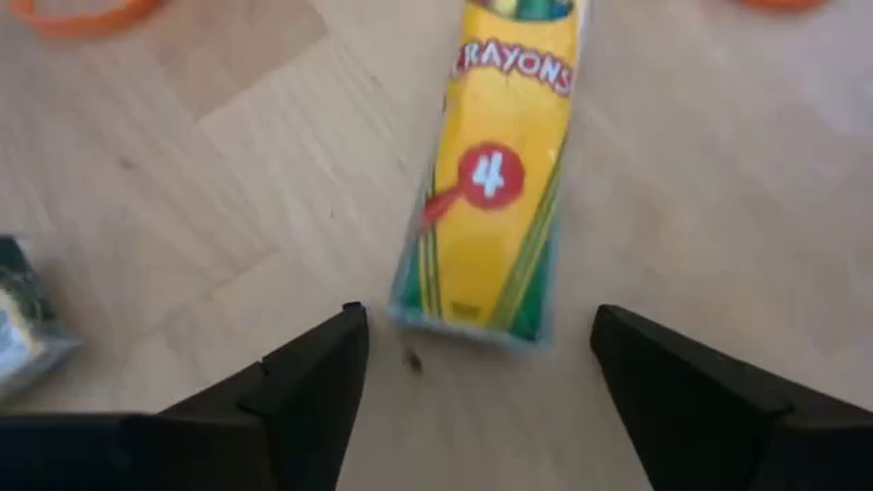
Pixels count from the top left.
how much do we shift the wrist sideways to center the fingers on the yellow crayon pack
In cm, please.
left by 0.3 centimeters

in gripper frame, up/down to the yellow crayon pack, in cm?
up by 1.5 centimeters

